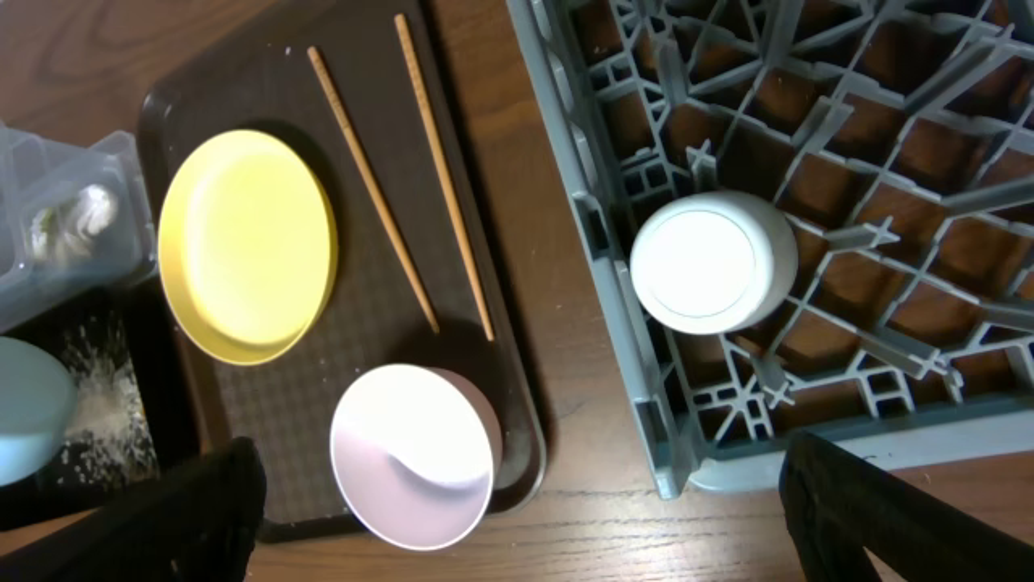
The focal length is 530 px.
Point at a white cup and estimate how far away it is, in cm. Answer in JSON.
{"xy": [716, 244], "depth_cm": 20.9}
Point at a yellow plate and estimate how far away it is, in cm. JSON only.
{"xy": [246, 228], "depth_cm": 43.2}
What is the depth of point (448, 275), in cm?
36.8
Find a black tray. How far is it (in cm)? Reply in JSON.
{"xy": [246, 86], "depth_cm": 42.8}
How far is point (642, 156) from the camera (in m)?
0.31
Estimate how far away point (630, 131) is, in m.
0.32
